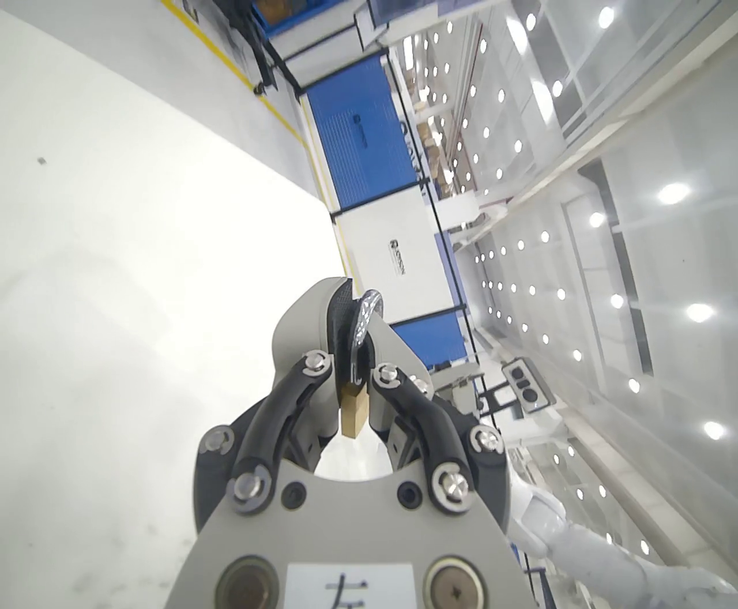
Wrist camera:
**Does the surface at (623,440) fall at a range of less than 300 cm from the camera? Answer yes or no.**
no

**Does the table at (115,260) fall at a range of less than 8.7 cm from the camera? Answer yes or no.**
no

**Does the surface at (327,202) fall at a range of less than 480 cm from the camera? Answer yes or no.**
yes

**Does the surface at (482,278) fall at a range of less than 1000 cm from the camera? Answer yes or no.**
yes

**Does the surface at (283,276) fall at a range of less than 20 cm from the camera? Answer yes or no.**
no

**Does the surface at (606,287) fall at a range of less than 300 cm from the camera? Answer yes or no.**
no

